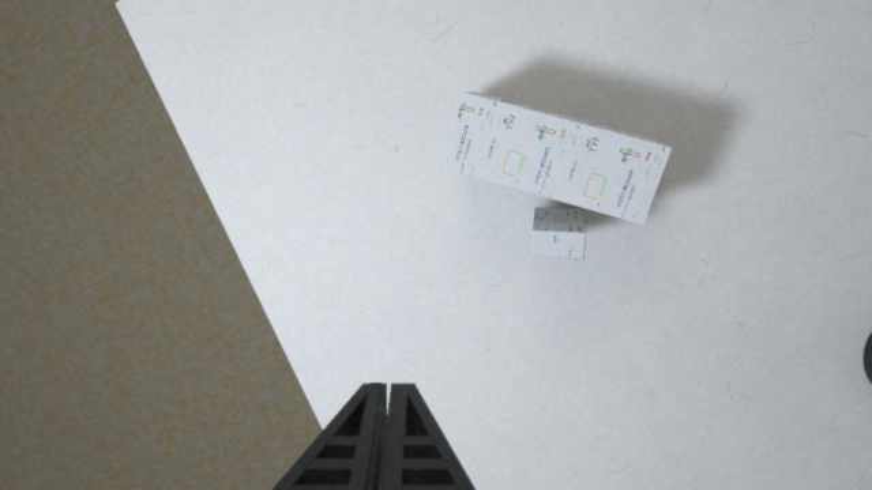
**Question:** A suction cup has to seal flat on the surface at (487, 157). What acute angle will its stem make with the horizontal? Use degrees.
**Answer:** 90

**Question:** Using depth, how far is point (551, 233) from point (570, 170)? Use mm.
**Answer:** 42

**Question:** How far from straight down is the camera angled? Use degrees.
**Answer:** 18

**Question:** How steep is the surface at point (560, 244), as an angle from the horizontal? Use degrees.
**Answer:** 0

